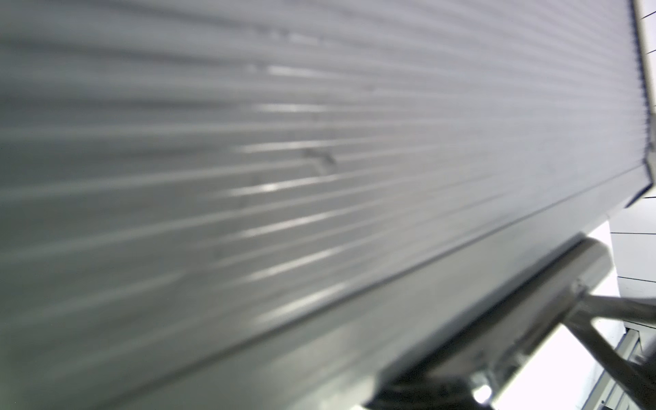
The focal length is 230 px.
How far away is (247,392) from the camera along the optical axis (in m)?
0.07

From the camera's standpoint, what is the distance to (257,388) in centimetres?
8.1

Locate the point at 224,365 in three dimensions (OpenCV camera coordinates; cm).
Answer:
(-4.6, 6.4, 9.7)

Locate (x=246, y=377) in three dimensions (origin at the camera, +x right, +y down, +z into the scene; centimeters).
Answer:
(-2.6, 4.8, 6.8)

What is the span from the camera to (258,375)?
78 mm

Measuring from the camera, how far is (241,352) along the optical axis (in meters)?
0.10

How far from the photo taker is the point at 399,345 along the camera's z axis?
78mm

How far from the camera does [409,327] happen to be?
15.0cm

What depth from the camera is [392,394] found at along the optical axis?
146 mm

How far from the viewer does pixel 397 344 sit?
7.9 cm

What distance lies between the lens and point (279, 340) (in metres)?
0.11
